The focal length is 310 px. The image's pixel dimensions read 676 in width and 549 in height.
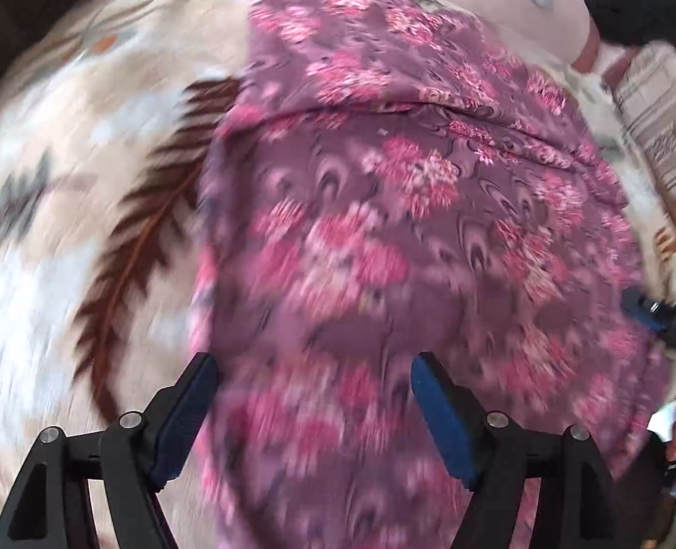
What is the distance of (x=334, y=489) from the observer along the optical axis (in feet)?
0.358

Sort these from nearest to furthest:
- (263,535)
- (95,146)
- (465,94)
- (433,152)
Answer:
(263,535) → (95,146) → (433,152) → (465,94)

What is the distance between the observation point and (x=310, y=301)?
13.3cm

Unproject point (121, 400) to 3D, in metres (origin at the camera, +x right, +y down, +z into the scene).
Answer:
(-0.090, 0.054, 0.100)

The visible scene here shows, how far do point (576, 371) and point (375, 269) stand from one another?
16.5 cm

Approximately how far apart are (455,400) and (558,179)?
0.776ft

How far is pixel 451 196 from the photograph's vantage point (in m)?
0.170

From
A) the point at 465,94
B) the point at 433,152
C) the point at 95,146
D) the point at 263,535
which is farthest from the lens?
the point at 465,94

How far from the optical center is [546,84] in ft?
0.860

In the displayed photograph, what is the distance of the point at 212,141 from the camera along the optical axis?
14.6cm

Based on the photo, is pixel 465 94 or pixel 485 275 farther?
pixel 465 94

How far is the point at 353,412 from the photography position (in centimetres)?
12.1

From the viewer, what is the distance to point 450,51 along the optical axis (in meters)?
0.239

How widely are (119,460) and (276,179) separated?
0.136m

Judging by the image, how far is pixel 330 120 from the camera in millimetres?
168

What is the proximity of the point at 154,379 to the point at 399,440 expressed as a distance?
109mm

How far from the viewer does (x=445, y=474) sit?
4.84 inches

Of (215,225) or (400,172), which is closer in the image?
(215,225)

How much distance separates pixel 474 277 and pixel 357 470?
11.3 centimetres

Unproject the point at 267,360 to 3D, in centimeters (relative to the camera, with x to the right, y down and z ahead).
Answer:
(-2.8, 3.5, 12.0)

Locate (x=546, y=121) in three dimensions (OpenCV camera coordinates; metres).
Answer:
(0.226, -0.162, 0.249)

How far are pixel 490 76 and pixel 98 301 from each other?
369 millimetres

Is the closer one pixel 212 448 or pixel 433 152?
pixel 212 448
